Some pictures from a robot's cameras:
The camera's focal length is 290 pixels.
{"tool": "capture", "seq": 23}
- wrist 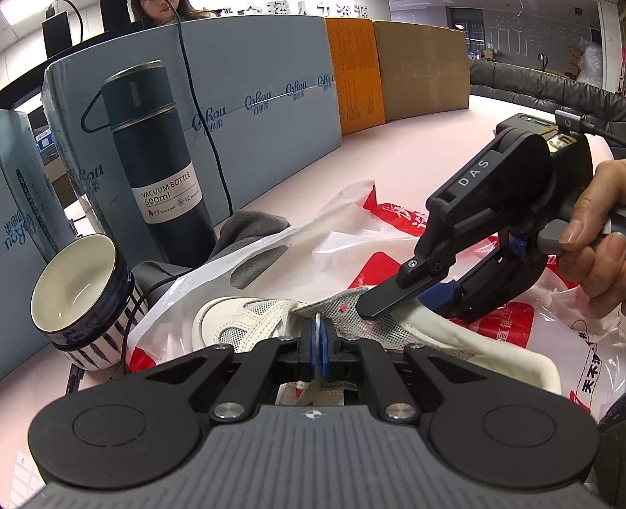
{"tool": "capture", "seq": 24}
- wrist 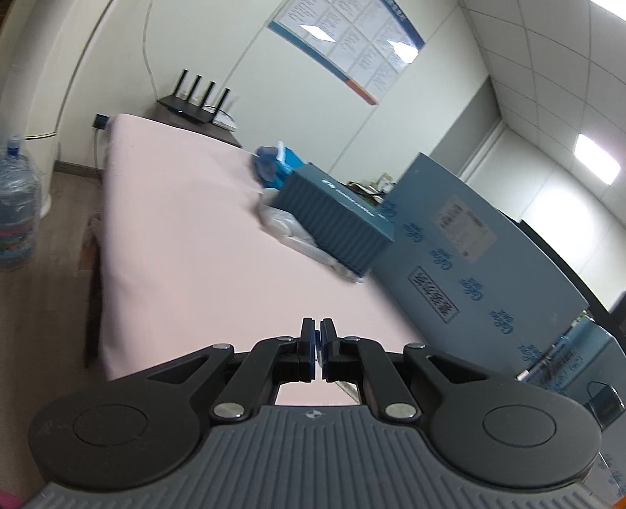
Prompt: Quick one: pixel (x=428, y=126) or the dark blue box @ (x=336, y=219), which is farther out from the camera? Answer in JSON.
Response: {"estimate": "pixel (x=428, y=126)"}

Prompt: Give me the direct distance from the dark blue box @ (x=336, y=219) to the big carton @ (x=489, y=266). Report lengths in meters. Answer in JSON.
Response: {"estimate_m": 0.301}

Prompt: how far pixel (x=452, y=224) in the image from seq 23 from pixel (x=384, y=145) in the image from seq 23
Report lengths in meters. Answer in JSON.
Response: {"estimate_m": 0.485}

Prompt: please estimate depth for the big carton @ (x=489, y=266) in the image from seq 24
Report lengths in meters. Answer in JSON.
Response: {"estimate_m": 0.478}

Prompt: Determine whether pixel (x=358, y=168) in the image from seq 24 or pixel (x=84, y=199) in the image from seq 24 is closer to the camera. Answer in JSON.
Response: {"estimate": "pixel (x=84, y=199) in the image from seq 24"}

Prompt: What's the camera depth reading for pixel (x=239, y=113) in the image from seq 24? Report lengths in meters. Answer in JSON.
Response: {"estimate_m": 1.669}

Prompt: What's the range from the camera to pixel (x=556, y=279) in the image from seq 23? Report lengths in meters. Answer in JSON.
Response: {"estimate_m": 0.198}

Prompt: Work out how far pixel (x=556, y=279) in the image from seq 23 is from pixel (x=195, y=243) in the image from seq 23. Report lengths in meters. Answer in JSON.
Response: {"estimate_m": 0.352}

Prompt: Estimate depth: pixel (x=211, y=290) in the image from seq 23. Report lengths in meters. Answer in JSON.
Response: {"estimate_m": 0.230}

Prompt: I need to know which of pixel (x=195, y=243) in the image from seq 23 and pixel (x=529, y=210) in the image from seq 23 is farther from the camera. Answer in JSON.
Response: {"estimate": "pixel (x=195, y=243) in the image from seq 23"}

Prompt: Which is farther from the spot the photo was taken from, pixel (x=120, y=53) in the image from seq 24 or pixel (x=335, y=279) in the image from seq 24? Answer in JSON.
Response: {"estimate": "pixel (x=120, y=53) in the image from seq 24"}

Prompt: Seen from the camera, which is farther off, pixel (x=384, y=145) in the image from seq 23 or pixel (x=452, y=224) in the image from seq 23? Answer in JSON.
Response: {"estimate": "pixel (x=384, y=145) in the image from seq 23"}

